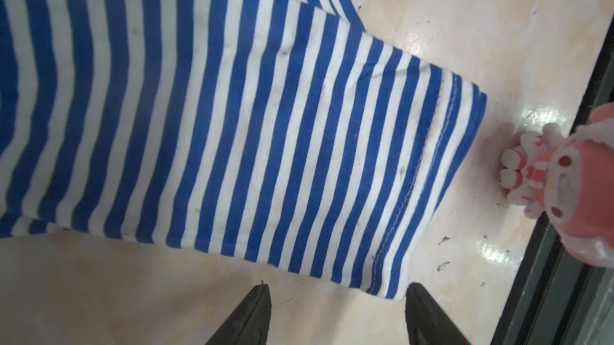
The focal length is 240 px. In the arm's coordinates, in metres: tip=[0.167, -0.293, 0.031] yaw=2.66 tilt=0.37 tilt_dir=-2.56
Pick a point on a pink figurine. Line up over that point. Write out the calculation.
Pink figurine: at (584, 181)
Spot straight below the gripper: (325, 272)
Gap right in the picture ≈ 0.094 m
Gap up in the picture ≈ 0.046 m
Picture right, in the arm's axes = (cos(yaw), sin(yaw)) = (cos(2.66), sin(2.66)) = (-0.886, 0.463)
Picture up, in the arm's axes = (-sin(yaw), cos(yaw)) = (-0.463, -0.886)
Move = gap right × picture right + gap up × picture up = 0.094 × (-0.886, 0.463) + 0.046 × (-0.463, -0.886) = (-0.105, 0.003) m
Goal = tip + move = (0.167, -0.293) + (-0.105, 0.003) = (0.062, -0.290) m
Length of the move = √((-0.105)² + 0.003²) = 0.105 m
Lined up already (within 0.02 m)? 0.105 ≥ 0.02, so no
